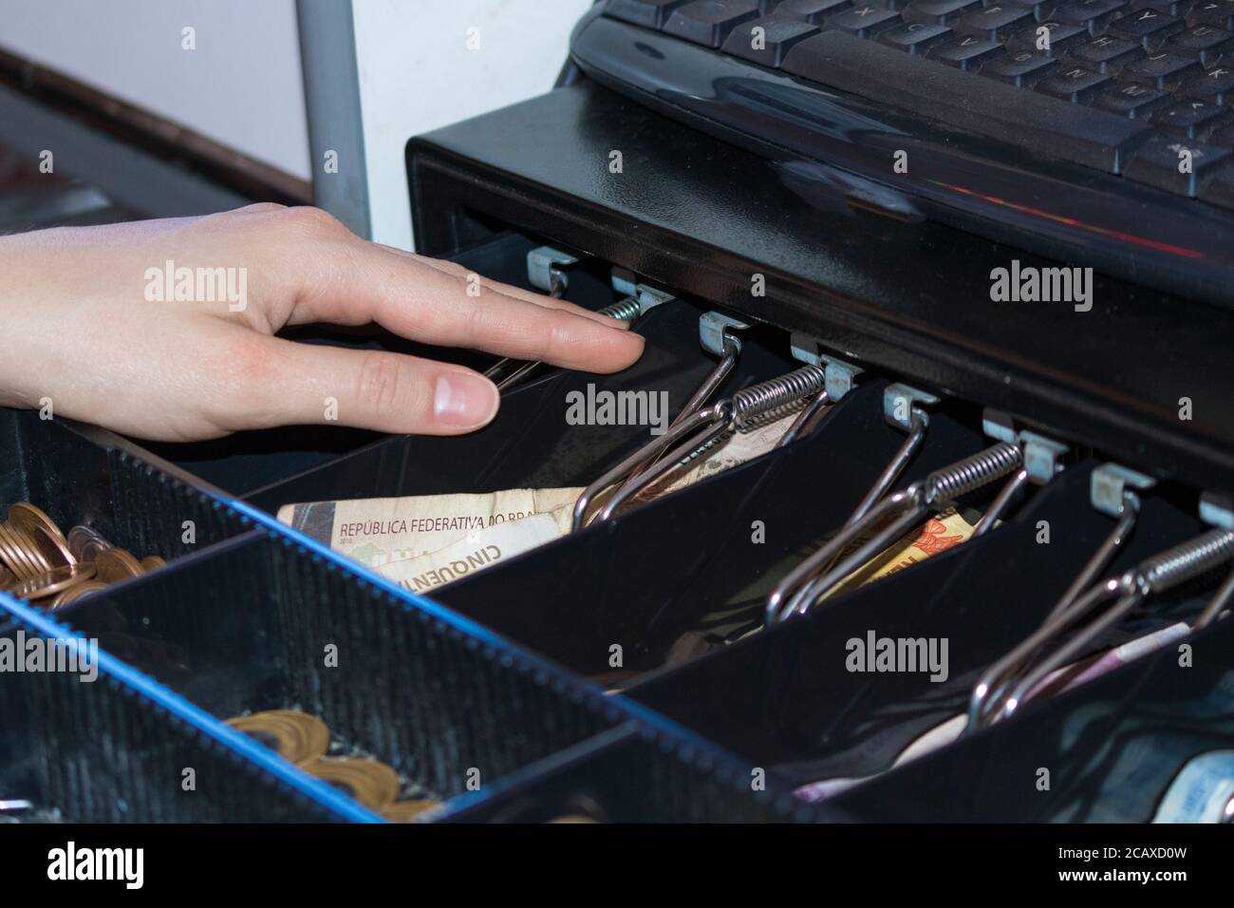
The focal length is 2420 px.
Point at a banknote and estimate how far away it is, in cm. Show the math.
Pixel: (485, 512)
Opposite edges: (285, 522), (785, 430)
Size in pixels = sqrt((785 - 285)**2 + (522 - 430)**2) = 508 px
Actual size ~ 12.1 cm
Distance from the camera = focal length * actual size / size in pixels = 2420 * 12.1 / 508 = 57.6 cm
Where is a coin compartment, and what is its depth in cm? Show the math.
Pixel: (377, 676)
Opposite edges: (70, 607), (752, 794)
Size in pixels = sqrt((752 - 70)**2 + (794 - 607)**2) = 707 px
Actual size ~ 14.3 cm
Distance from the camera = focal length * actual size / size in pixels = 2420 * 14.3 / 707 = 48.9 cm
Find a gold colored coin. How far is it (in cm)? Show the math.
Pixel: (287, 732)
Opposite edges: (229, 719), (328, 745)
Size in pixels = sqrt((328 - 229)**2 + (745 - 719)**2) = 102 px
Actual size ~ 2.1 cm
Distance from the camera = focal length * actual size / size in pixels = 2420 * 2.1 / 102 = 49.8 cm
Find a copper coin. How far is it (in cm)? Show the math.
Pixel: (359, 780)
Opposite edges: (305, 764), (398, 792)
Size in pixels = sqrt((398 - 305)**2 + (792 - 764)**2) = 97 px
Actual size ~ 1.9 cm
Distance from the camera = focal length * actual size / size in pixels = 2420 * 1.9 / 97 = 47.4 cm
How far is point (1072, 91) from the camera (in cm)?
55.3
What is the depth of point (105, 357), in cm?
56.0
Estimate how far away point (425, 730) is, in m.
0.48
